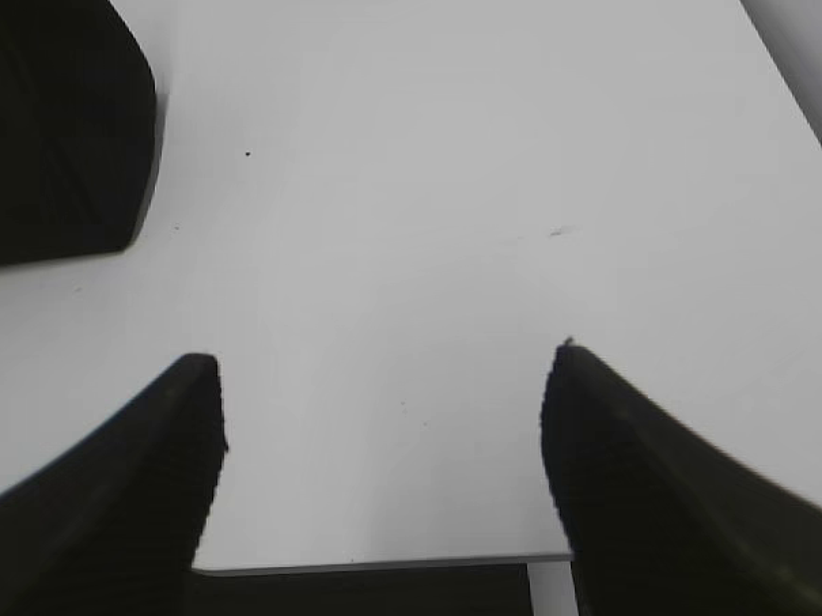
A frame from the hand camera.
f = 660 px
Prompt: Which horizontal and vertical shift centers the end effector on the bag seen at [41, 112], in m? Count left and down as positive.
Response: [0.174, -0.001]

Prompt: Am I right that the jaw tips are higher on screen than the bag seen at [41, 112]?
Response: no

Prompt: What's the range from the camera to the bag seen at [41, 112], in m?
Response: 0.351

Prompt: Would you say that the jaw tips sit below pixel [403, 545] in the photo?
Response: no

